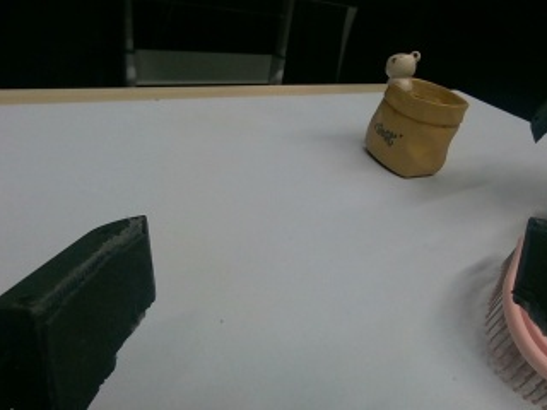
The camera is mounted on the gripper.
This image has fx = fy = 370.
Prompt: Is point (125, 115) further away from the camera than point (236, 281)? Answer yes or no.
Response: yes

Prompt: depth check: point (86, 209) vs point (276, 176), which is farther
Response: point (276, 176)

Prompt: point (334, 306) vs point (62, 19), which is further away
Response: point (62, 19)

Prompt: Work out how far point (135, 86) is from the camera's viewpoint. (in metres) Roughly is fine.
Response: 1.64m

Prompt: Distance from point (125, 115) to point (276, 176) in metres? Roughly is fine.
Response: 0.17m

